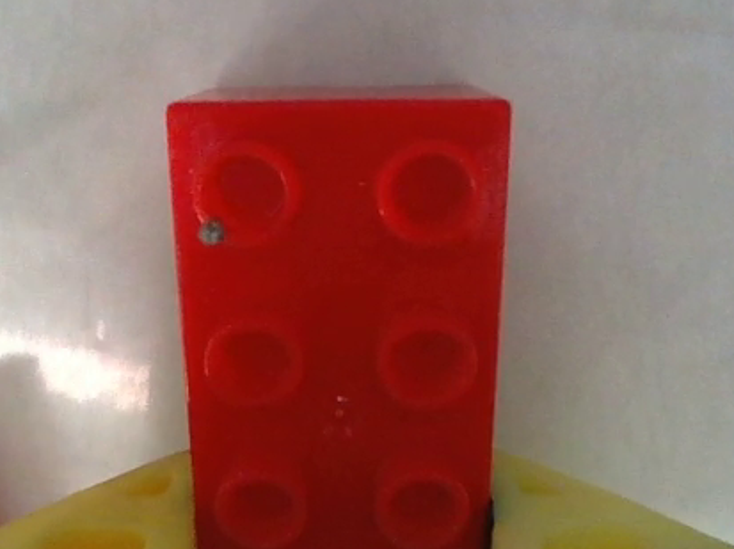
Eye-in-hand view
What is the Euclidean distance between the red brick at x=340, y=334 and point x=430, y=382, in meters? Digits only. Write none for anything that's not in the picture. 0.010
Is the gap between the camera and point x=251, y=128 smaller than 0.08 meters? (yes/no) Yes.
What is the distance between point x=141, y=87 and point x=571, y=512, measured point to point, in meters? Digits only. 0.067
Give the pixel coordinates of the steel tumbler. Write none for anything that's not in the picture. none
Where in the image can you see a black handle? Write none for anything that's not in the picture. none
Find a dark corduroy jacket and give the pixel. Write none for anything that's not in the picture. none
